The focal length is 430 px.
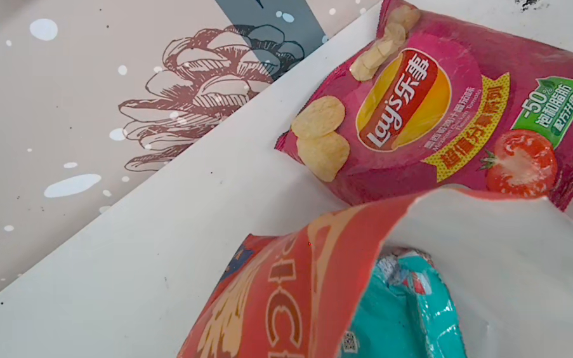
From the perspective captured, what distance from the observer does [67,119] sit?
0.506 metres

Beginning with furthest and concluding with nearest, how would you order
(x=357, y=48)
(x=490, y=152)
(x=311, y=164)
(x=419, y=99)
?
(x=357, y=48), (x=311, y=164), (x=419, y=99), (x=490, y=152)

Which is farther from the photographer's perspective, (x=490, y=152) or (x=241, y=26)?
(x=241, y=26)

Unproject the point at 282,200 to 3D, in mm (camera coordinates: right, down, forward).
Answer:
(-3, 20, 457)

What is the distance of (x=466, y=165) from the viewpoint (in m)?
0.307

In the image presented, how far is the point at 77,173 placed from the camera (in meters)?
0.558

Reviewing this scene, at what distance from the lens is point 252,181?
1.606ft

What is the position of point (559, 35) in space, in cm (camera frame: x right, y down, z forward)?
(26.2, -12.8, 38.3)

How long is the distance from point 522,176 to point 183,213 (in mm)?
366

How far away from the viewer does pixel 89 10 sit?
438 millimetres

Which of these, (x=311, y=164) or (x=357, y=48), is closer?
(x=311, y=164)

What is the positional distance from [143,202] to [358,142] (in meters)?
0.308

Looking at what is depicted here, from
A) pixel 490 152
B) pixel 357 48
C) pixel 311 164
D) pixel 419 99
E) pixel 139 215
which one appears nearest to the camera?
pixel 490 152

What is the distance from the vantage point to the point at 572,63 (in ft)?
1.006

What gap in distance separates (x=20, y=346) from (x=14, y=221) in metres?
0.141

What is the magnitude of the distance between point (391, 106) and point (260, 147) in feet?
0.594

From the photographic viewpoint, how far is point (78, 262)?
0.567 m

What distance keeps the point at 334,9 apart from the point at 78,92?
31.5cm

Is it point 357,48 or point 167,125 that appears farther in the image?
point 167,125

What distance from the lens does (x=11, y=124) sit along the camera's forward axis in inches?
19.21

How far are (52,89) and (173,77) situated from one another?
0.415ft

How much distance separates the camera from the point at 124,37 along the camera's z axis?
46.7 centimetres

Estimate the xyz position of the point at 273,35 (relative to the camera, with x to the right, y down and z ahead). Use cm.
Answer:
(-1.4, -16.8, 52.4)
